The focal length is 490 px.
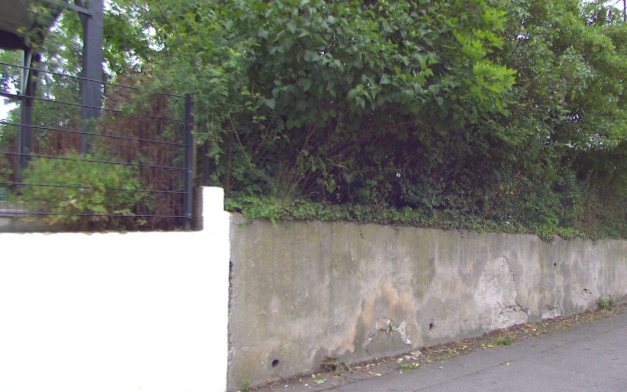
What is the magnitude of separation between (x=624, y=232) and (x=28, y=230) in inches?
476

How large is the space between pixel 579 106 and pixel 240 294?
26.8 ft

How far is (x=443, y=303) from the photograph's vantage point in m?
6.35

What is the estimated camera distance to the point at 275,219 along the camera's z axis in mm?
4675

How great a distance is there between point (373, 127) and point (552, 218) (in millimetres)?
4734

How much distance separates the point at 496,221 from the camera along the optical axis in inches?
292

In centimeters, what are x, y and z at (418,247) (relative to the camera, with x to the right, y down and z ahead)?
(132, 63, 611)

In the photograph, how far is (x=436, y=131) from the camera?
6.15 m

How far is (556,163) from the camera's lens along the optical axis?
9440mm

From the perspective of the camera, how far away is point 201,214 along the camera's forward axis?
4.39m

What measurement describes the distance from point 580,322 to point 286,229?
593 centimetres

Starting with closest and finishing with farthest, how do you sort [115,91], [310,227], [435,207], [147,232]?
[147,232] → [115,91] → [310,227] → [435,207]

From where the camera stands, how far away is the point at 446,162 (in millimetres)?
6624

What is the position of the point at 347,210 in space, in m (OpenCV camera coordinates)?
(0.37, 0.16, 5.44)

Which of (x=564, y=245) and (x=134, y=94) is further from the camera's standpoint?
(x=564, y=245)

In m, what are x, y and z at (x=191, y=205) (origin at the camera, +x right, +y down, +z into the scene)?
(-1.07, 0.09, 4.39)

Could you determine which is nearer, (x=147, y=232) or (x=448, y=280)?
(x=147, y=232)

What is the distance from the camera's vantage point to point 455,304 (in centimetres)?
651

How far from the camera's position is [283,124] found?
484 centimetres

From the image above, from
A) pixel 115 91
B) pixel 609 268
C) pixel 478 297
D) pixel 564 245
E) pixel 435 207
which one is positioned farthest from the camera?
pixel 609 268

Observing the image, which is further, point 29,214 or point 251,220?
point 251,220

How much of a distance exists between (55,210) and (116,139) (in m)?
0.80

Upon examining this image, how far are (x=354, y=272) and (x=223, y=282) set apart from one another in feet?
5.35
